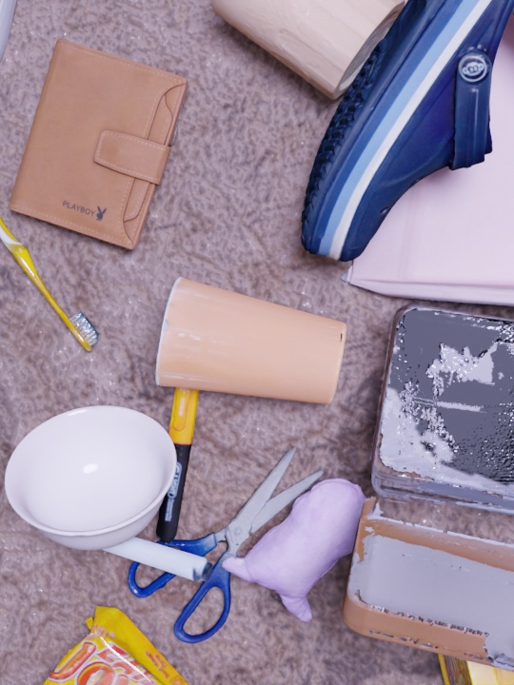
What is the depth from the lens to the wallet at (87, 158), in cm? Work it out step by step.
Edges: (124, 58), (71, 230)
Real span across the line of sight ≈ 13.2 cm
Span in pixels = √((124 − 71)² + (230 − 58)²) = 180 px
Focal length ≈ 870 px
Depth = focal length × real span / span in pixels = 870 × 13.2 / 180 = 63.8 cm
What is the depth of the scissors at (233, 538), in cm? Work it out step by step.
Edges: (145, 597), (316, 472)
Real span across the line of sight ≈ 15.8 cm
Span in pixels = √((316 − 145)² + (597 − 472)²) = 212 px
Depth = focal length × real span / span in pixels = 870 × 15.8 / 212 = 64.8 cm
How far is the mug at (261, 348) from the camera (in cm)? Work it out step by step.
Edges: (160, 329), (342, 360)
Real span across the line of sight ≈ 12.9 cm
Span in pixels = √((342 − 160)² + (360 − 329)²) = 185 px
Depth = focal length × real span / span in pixels = 870 × 12.9 / 185 = 60.7 cm
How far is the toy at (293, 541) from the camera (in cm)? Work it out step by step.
Edges: (343, 479), (268, 589)
Real span across the line of sight ≈ 9.5 cm
Span in pixels = √((343 − 268)² + (589 − 479)²) = 133 px
Depth = focal length × real span / span in pixels = 870 × 9.5 / 133 = 62.1 cm
